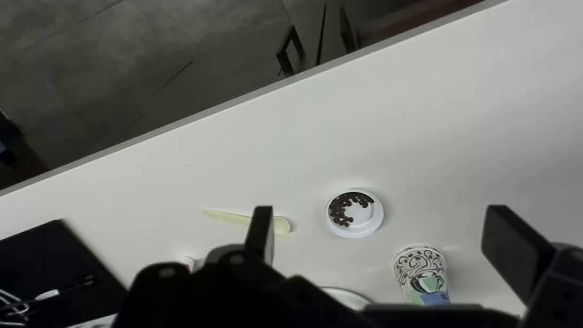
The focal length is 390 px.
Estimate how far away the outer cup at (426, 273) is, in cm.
64.7
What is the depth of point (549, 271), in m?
0.102
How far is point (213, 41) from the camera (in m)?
1.797
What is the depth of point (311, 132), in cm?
56.6
